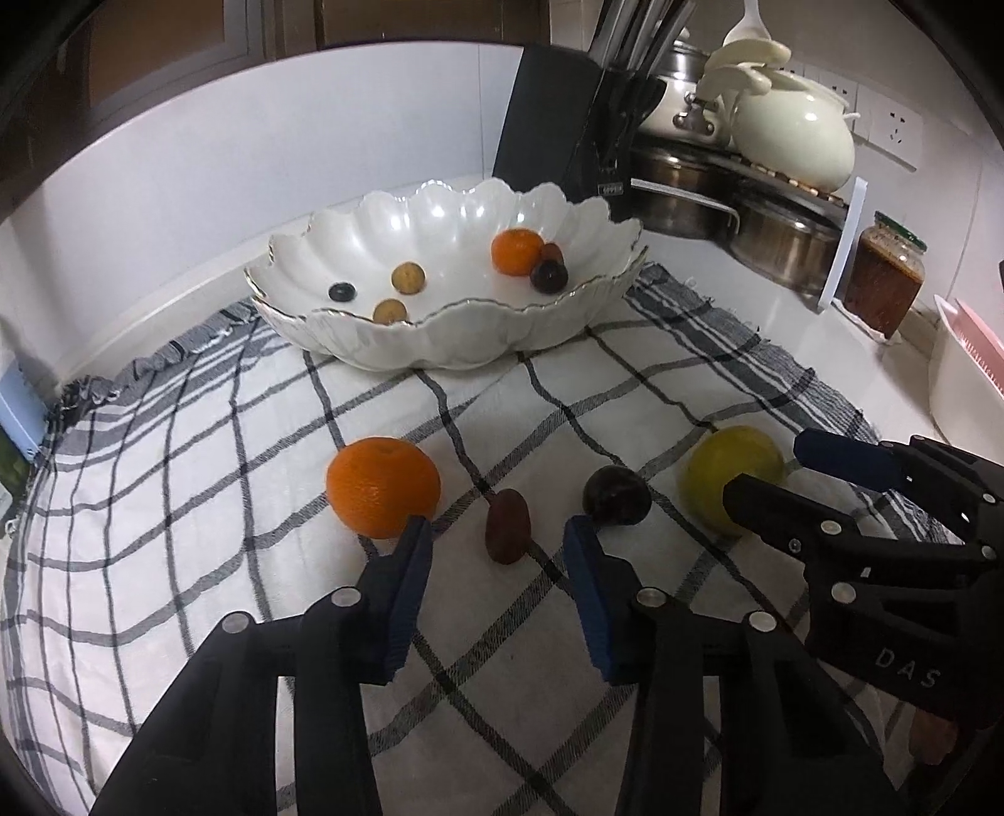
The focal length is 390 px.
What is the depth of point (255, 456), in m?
0.190
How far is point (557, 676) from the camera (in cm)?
11.8
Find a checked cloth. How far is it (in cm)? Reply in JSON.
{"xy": [189, 503], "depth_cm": 16.7}
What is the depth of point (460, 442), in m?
0.194
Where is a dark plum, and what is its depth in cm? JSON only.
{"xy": [617, 496], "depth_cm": 14.9}
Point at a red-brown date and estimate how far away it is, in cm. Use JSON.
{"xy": [507, 525], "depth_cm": 14.9}
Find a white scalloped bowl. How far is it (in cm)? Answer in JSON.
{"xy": [440, 339], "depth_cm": 17.2}
